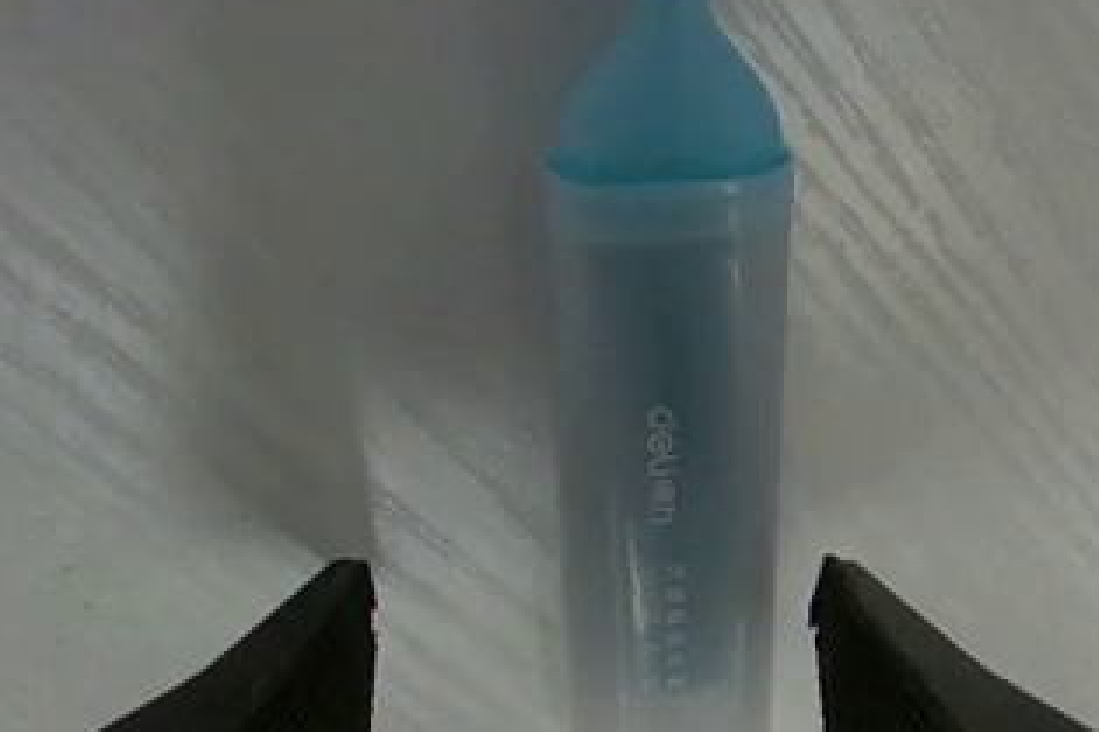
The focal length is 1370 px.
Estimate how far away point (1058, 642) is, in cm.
17.9
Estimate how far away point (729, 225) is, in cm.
13.0
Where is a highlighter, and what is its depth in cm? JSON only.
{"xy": [670, 471], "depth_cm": 14.4}
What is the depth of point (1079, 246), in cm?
15.2
